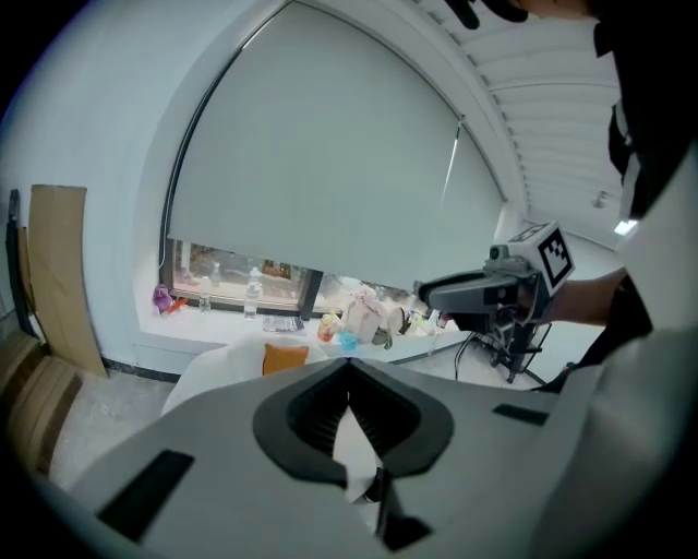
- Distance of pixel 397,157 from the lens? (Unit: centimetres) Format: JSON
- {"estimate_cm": 97.7}
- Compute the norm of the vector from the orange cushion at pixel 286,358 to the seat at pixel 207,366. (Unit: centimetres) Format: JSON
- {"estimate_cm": 32.6}
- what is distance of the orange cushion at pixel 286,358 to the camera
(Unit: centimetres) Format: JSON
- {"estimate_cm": 61.0}
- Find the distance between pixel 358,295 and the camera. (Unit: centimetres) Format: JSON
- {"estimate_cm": 124.5}
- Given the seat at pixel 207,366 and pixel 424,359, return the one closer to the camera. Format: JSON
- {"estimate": "seat at pixel 207,366"}
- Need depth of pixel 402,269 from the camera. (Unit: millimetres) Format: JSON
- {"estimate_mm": 1328}
